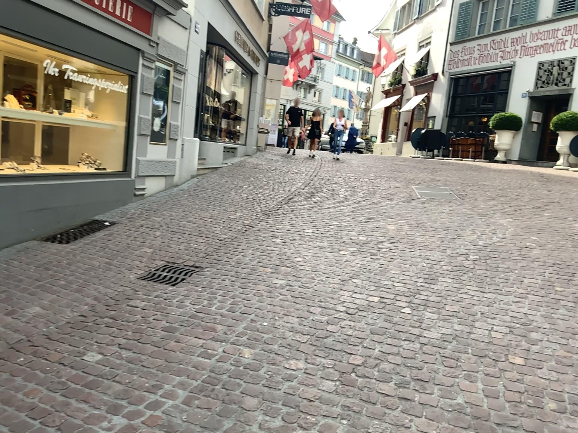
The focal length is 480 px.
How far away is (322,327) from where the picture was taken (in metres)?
3.15

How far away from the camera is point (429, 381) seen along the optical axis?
2529 millimetres

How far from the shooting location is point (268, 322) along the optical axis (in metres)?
3.19

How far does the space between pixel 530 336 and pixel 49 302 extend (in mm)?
3260

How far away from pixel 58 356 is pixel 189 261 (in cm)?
198

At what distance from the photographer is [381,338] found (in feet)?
9.90

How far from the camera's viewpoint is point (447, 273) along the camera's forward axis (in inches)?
173

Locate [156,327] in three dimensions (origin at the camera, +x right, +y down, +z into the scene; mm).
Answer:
(-823, 707, 3088)

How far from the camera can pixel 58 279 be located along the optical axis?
150 inches

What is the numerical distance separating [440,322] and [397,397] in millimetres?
1047

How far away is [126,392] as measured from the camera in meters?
2.35

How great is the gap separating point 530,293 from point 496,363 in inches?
56.9

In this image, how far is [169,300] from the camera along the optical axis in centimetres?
356

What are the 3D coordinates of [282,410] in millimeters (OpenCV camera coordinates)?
(-10, 893, 2221)

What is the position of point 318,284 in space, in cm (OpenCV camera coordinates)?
(28, 56, 398)

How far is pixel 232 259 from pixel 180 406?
252cm

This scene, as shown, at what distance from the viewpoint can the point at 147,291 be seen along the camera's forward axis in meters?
3.73

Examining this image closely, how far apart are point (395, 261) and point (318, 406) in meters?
2.68
